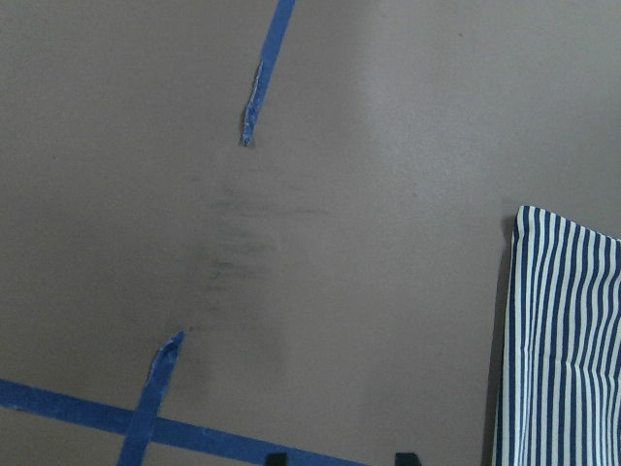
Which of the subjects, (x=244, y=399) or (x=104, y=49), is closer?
(x=244, y=399)

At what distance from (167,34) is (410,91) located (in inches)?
5.93

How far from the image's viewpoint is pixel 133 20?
0.25 meters

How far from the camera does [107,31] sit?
0.24m

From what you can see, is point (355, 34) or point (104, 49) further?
point (355, 34)

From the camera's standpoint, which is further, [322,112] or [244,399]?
[322,112]

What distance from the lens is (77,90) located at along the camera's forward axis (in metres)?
0.23

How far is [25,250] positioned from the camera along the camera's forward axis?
0.20 m

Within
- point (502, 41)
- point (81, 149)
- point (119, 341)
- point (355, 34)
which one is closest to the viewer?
point (119, 341)

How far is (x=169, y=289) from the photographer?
0.21 metres

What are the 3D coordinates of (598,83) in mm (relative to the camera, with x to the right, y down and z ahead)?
(218, -116, 341)

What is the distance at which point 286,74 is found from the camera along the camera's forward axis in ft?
0.88

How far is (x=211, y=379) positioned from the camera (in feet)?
0.68

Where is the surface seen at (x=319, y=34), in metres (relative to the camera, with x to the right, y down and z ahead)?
(0.005, -0.126, 0.283)

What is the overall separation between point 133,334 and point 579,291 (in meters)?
0.25

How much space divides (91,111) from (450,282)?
213mm

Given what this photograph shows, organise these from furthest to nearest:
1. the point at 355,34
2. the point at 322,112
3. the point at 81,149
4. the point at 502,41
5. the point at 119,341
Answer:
the point at 502,41 > the point at 355,34 > the point at 322,112 > the point at 81,149 > the point at 119,341

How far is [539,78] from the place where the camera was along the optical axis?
0.33 m

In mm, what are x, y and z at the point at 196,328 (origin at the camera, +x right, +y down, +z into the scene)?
(-54, 44, 213)

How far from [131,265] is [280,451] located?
111mm

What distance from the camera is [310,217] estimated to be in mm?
244

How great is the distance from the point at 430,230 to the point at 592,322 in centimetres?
11.4

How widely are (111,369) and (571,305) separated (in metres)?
0.26
